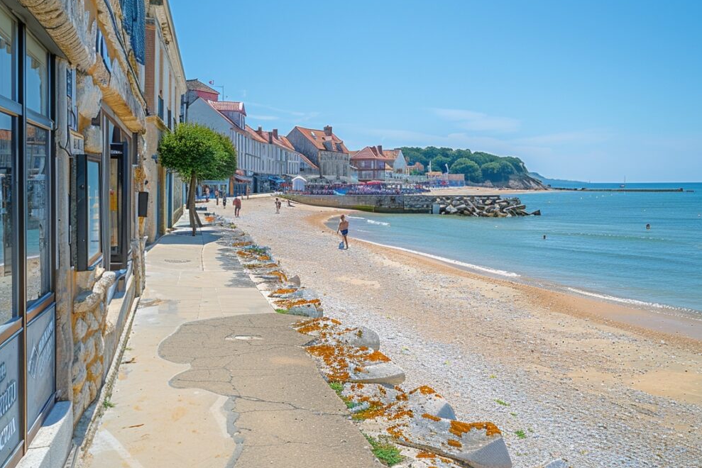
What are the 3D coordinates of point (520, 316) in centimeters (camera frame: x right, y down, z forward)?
(457, 223, 1629)

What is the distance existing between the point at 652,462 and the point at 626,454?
1.00 ft

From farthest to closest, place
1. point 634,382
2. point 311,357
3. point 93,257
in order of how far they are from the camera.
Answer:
point 634,382
point 311,357
point 93,257

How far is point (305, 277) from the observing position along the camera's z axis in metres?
20.1

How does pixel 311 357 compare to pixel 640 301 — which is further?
pixel 640 301

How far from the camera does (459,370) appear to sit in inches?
422

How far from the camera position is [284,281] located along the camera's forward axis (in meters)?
14.0

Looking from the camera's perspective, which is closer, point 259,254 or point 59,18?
point 59,18

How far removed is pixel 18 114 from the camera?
3.27 metres

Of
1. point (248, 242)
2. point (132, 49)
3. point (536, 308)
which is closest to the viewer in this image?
point (132, 49)

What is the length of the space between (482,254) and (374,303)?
17.6 m

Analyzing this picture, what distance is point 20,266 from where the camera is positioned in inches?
133

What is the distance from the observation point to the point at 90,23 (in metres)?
4.96

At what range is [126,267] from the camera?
856 cm

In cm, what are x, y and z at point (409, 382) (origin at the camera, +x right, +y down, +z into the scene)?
(88, 224, 918)

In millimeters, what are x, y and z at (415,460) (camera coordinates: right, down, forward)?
(508, 1780, 4790)

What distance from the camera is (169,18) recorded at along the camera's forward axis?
2159 centimetres

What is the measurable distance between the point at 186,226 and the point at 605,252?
76.4 ft

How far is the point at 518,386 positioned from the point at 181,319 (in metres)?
5.60

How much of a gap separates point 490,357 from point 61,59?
9.91m

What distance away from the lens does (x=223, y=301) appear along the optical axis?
36.1 feet

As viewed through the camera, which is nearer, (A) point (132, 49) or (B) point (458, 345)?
(A) point (132, 49)

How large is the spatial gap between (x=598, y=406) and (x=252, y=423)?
248 inches
